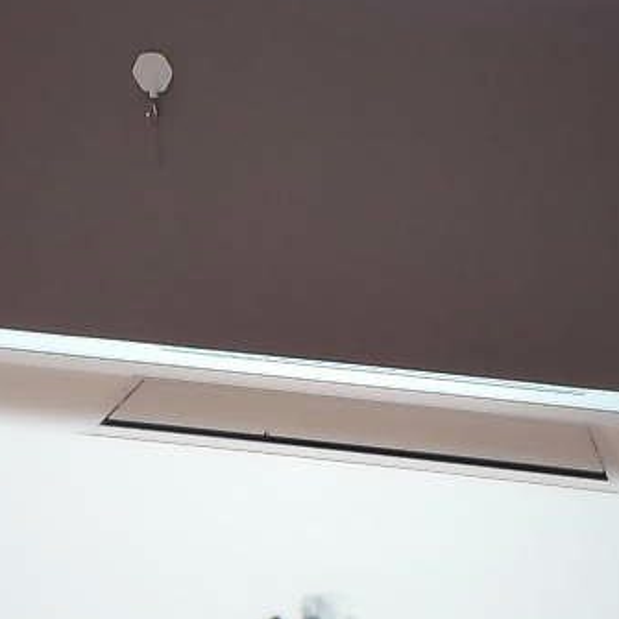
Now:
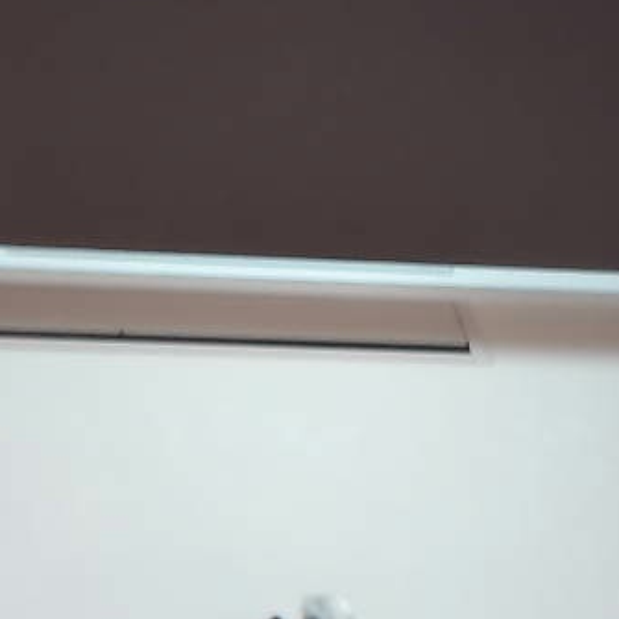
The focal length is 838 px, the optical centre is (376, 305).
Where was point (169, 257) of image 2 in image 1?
[309, 363]
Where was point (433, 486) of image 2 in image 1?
out of view
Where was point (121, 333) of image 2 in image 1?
[265, 435]
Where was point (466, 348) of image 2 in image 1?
[601, 474]
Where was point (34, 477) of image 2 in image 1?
[187, 573]
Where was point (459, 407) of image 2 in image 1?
[595, 538]
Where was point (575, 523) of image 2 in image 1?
out of view
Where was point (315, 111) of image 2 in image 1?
[459, 234]
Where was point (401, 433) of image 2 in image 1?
[537, 560]
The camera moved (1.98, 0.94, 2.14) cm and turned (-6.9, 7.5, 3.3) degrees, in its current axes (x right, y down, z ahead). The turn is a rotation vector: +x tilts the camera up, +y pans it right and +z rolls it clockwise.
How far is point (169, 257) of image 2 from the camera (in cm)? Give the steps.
In image 1: (309, 363)
Lens distortion: small
Corrected for the turn = (309, 363) rotated by (6.9, -7.5, -3.3) degrees = (197, 269)
Disparity in x = 197 - 169 = 28 px
Pixels from centre = 197 - 376 = -179 px
Depth = (focal length * move right - pixels from centre * move ahead) / disparity = (838 * 1.98 - (-179) * 2.14) / 28 = (1659.24 - (-383.06)) / 28 = 2042.3 / 28 = 72.9 cm
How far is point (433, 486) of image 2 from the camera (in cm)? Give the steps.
In image 1: out of view, so can't triangulate
Depth by eye ~ 44.6 cm
